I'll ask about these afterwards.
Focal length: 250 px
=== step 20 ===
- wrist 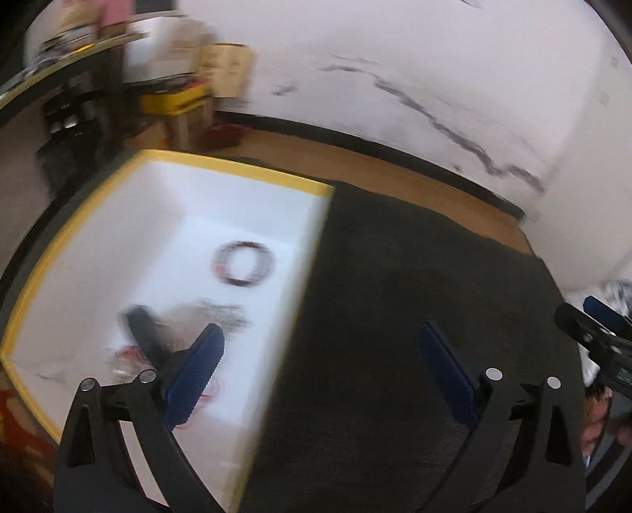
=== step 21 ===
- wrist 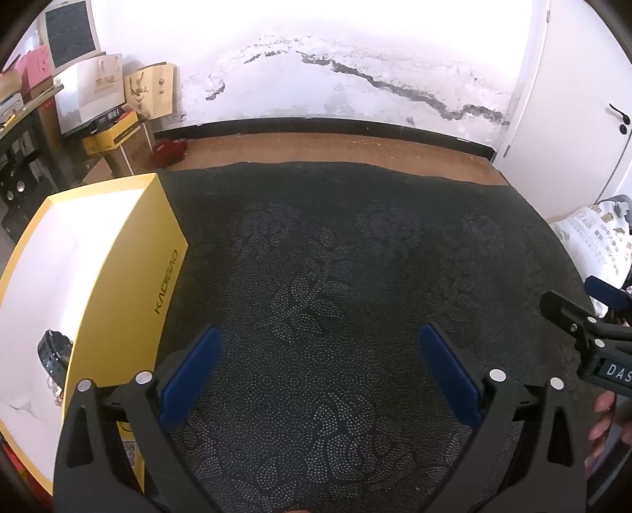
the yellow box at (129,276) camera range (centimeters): 15.6
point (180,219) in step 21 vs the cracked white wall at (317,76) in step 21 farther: cracked white wall at (317,76) in step 21
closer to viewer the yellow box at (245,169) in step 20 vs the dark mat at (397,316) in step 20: yellow box
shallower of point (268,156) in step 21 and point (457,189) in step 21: point (457,189) in step 21
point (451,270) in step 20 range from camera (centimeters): 35.9
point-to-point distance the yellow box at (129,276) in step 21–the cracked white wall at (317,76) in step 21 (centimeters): 144.7
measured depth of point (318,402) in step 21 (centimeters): 18.1
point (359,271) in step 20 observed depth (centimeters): 32.4
